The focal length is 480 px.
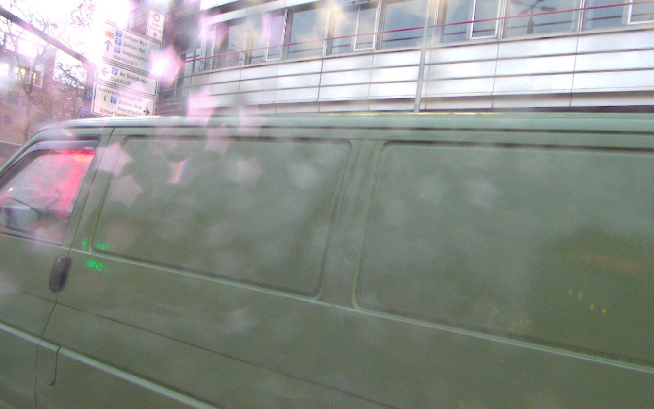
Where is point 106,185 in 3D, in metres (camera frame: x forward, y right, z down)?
(2.07, -0.98, -0.08)

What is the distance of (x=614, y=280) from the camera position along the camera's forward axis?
3.76 feet

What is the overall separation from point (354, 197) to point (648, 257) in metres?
0.71

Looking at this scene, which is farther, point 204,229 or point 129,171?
point 129,171

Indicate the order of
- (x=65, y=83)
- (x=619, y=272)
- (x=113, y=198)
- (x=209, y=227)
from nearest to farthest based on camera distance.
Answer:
(x=619, y=272) → (x=209, y=227) → (x=113, y=198) → (x=65, y=83)

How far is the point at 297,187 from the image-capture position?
169cm

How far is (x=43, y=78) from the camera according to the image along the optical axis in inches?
560

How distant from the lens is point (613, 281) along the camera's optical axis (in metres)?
1.24

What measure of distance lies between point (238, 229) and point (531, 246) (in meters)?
0.86

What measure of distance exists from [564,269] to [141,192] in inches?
62.3

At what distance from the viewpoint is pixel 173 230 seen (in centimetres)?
170

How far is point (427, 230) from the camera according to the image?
4.35 ft

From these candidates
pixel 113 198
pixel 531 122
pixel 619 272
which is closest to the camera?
pixel 619 272

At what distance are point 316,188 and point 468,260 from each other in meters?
0.48

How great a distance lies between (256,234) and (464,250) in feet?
2.16

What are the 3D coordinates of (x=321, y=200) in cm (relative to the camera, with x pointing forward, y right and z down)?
(161, -2, -1)

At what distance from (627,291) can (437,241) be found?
462mm

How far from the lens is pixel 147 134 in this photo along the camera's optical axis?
6.64 ft

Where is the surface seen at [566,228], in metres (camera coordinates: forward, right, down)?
(1.21, 0.58, 0.06)

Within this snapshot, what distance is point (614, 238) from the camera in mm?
1156

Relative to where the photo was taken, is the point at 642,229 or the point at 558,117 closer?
the point at 642,229

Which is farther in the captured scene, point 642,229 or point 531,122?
point 531,122

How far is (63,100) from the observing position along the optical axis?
47.7ft
